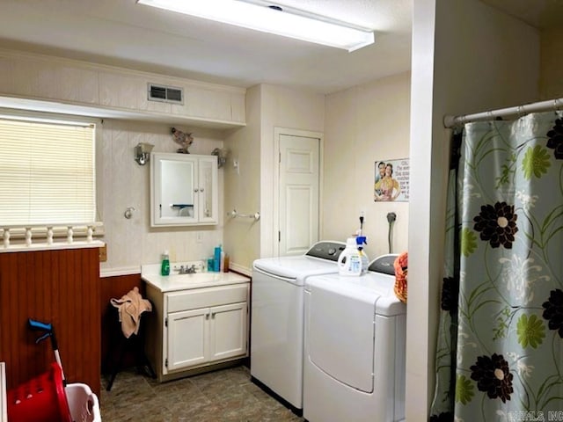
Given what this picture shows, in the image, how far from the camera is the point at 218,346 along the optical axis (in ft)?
11.7

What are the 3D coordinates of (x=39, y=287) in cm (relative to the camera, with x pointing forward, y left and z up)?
(281, 162, -51)

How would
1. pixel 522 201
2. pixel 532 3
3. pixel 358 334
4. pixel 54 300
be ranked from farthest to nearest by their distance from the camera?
pixel 54 300 > pixel 358 334 > pixel 532 3 > pixel 522 201

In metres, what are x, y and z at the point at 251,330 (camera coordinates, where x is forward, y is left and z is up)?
(3.59, 0.26, -1.01)

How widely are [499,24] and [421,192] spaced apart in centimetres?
95

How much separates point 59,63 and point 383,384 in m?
2.97

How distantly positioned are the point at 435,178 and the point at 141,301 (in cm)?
257

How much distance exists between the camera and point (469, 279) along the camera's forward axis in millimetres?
1763

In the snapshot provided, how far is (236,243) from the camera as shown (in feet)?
13.0

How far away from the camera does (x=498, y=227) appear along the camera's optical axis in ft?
5.68

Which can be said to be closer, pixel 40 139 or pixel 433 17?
pixel 433 17

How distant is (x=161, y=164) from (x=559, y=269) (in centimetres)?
309

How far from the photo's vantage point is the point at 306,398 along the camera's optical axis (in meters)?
2.81

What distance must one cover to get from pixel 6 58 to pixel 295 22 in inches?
77.3

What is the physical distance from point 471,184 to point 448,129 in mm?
281

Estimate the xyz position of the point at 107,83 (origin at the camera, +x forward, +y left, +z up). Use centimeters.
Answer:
(316, 130, 96)

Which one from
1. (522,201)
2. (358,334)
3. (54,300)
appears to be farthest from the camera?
(54,300)

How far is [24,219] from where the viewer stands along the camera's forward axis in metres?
3.25

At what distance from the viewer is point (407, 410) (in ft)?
6.42

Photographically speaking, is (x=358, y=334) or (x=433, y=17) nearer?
(x=433, y=17)

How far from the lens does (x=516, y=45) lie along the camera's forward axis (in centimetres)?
213

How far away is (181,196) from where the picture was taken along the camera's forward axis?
3.87m

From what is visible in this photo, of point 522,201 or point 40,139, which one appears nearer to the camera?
point 522,201
